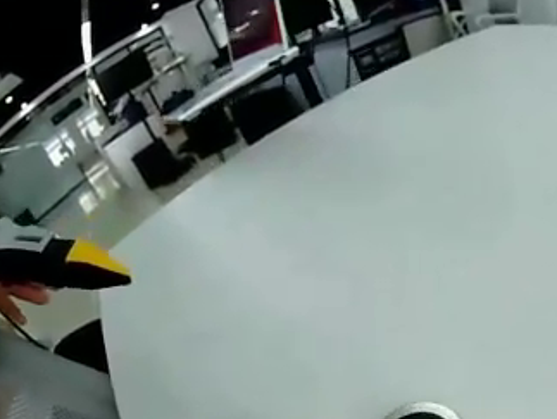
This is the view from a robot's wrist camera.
Measured from the camera, the spot at (x=466, y=200) is 258 mm away.
The spot at (x=404, y=304) appears at a camera distance of 203 mm.
The spot at (x=514, y=333) has a depth from the camera of 150 mm.
From where the picture was taken, the spot at (x=214, y=11) is about 4701 mm away.
